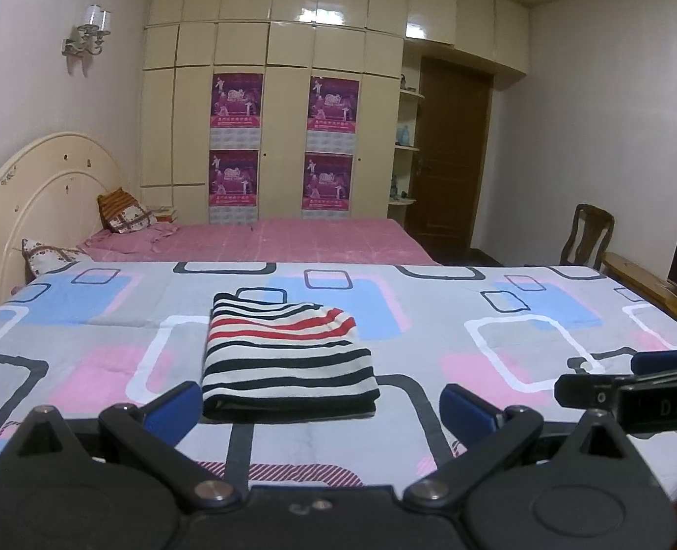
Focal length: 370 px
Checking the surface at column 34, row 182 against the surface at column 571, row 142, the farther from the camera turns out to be the surface at column 571, row 142.
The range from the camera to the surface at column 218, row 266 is 0.86m.
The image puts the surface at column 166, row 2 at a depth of 2.00m.
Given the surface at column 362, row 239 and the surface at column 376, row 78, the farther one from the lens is the surface at column 376, row 78.
